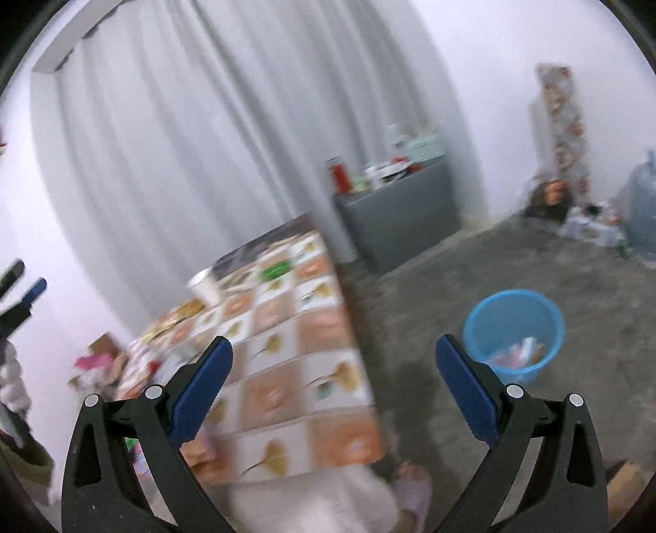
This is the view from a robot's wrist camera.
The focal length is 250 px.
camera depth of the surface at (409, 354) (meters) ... 0.79
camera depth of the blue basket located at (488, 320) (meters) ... 0.56
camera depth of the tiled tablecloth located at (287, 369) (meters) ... 0.29
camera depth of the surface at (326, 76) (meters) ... 1.03
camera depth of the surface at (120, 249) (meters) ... 1.11
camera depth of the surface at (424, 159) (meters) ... 1.10
